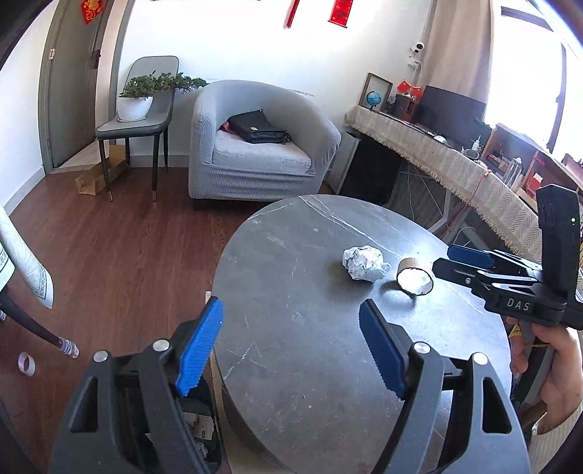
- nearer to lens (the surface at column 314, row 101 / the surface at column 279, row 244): The surface at column 279, row 244.
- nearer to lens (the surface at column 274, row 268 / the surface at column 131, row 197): The surface at column 274, row 268.
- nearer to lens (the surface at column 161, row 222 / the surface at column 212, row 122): The surface at column 212, row 122.
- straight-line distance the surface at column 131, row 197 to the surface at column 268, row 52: 124.6cm.
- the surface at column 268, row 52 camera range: 110.1cm.
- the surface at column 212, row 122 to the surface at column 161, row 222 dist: 54.1cm.
